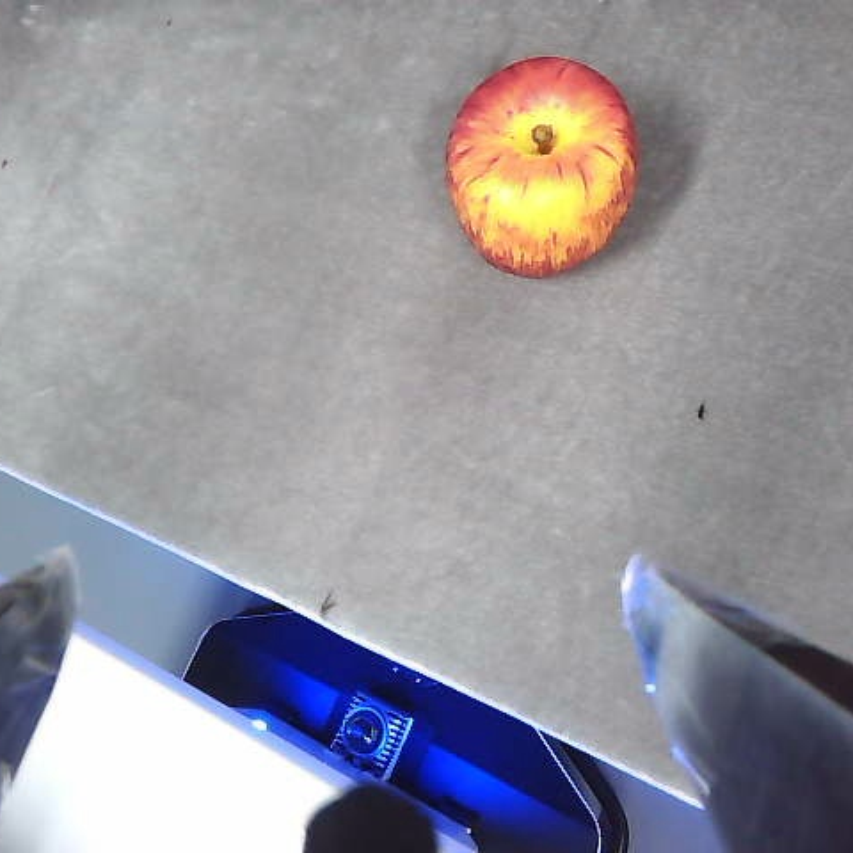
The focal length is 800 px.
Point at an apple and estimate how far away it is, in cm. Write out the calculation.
Position in the image: (542, 137)
Endpoints: (541, 57), (541, 276)
Apparent span = 276 - 57 = 219 px
Physical span: about 7.8 cm
Distance from the camera = focal length * physical span / apparent span = 800 * 7.8 / 219 = 28.5 cm
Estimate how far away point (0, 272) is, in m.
0.440
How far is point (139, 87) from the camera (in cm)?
44.2
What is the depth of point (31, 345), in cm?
41.9
